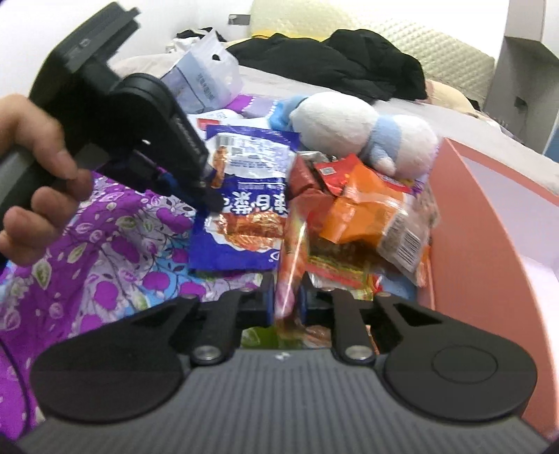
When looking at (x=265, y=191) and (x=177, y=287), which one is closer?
(x=177, y=287)

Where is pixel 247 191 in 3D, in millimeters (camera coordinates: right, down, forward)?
(-35, -24, 253)

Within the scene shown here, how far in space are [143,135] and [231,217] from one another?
4.49 inches

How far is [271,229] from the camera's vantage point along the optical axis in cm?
23.3

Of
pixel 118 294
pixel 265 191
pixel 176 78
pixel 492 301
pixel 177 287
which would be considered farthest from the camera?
pixel 176 78

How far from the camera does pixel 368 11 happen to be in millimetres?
1273

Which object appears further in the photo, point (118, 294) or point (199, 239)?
point (199, 239)

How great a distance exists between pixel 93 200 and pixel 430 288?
0.36m

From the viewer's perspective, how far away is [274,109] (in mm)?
463

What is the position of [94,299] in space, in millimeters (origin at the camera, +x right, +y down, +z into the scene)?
(-148, 66, 155)

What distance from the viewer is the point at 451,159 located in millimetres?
224

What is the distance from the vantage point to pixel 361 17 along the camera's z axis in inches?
51.68

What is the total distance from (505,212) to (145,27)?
182.3 centimetres

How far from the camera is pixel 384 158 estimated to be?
34.5 centimetres

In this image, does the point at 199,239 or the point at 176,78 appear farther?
the point at 176,78

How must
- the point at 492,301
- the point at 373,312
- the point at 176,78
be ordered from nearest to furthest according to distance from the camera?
the point at 373,312 → the point at 492,301 → the point at 176,78

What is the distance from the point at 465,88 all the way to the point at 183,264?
2.06 m

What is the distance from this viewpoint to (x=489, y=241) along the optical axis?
0.13 m

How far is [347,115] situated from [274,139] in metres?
0.12

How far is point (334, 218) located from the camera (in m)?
0.24

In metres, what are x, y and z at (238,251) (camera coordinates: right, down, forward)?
(-0.039, 0.030, 0.219)

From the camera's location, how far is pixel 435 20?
121.1 cm

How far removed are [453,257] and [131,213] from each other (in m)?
0.30
